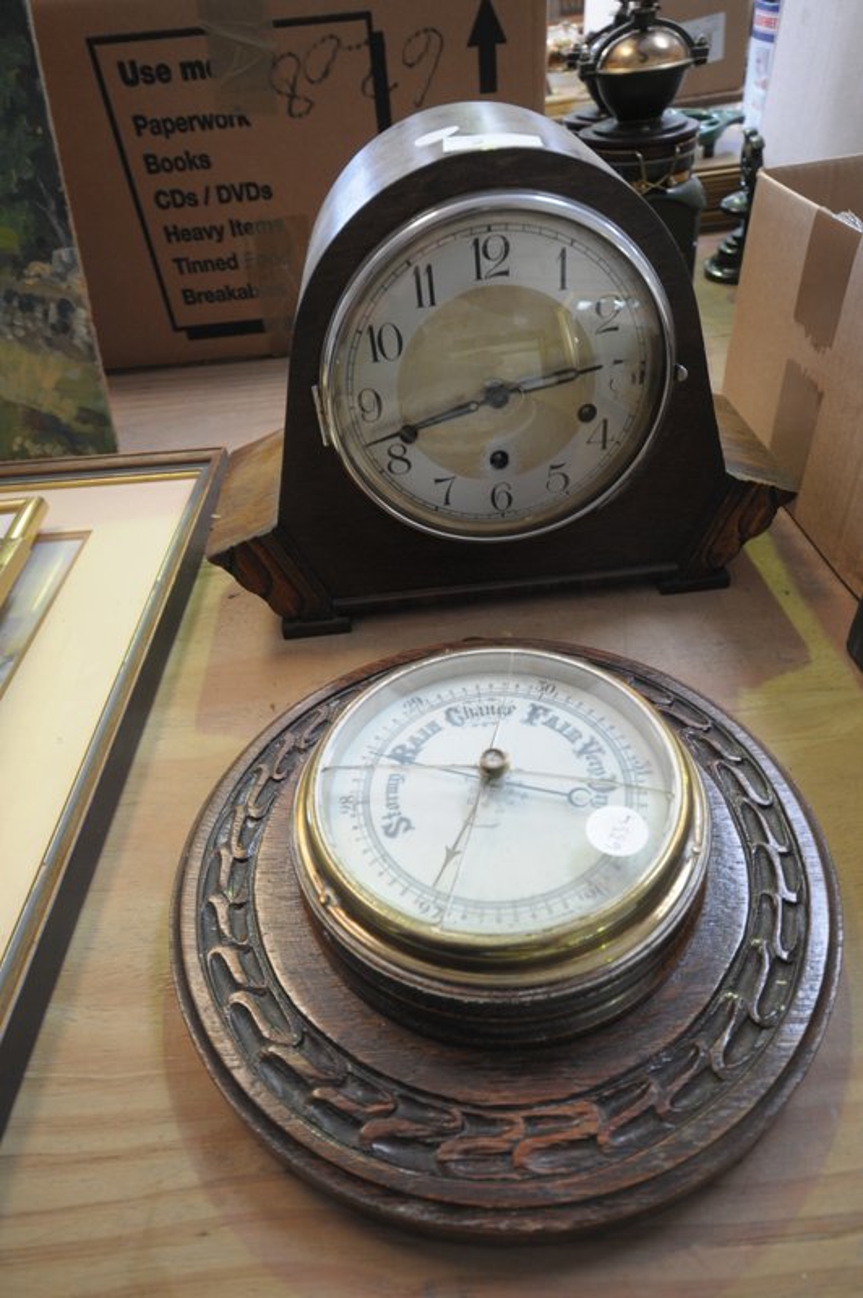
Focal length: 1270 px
Input: Depth-wise, the clock glass located at (497, 365) or the round wooden barometer base located at (510, 1099): which comes first?
Output: the round wooden barometer base
Input: How far does the mantel clock located at (493, 385) lie from the point of view of this shot (meters)?
Output: 0.564 m
Input: Which is nearer in depth, the surface at (96, 948) or the surface at (607, 1006)?
Output: the surface at (607, 1006)
